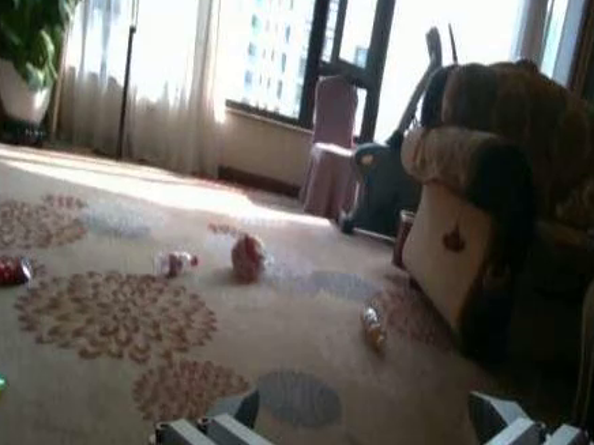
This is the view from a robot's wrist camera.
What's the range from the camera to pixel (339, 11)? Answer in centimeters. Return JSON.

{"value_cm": 397.1}

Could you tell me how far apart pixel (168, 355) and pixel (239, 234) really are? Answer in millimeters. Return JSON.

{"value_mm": 1281}

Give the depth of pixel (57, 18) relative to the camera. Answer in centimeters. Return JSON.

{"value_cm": 322.9}

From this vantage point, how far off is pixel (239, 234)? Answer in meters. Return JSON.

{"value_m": 2.509}

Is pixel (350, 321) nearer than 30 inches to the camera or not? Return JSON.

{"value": false}

